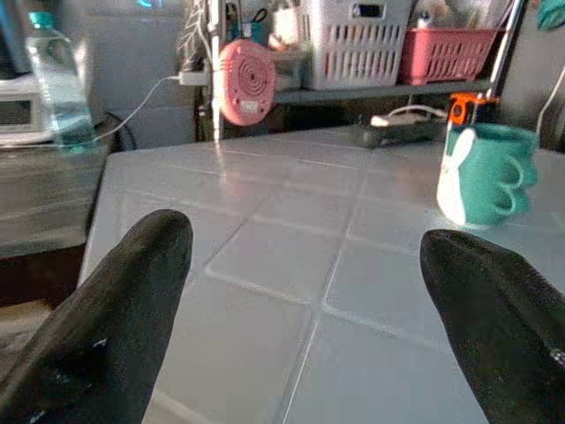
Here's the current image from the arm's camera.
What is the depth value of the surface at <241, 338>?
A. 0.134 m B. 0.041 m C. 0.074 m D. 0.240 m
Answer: D. 0.240 m
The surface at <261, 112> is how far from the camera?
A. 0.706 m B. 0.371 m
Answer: A. 0.706 m
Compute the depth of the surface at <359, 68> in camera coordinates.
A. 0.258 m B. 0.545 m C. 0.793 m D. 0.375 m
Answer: C. 0.793 m
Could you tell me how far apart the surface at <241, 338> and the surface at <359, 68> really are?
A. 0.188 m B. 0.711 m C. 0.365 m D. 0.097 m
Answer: B. 0.711 m
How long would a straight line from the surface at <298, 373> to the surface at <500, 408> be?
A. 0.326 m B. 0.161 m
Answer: B. 0.161 m
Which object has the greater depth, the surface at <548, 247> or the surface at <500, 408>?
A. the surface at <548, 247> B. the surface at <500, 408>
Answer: A. the surface at <548, 247>
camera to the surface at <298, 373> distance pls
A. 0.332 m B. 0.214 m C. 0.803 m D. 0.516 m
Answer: B. 0.214 m
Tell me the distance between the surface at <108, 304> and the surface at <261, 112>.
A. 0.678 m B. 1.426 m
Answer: A. 0.678 m
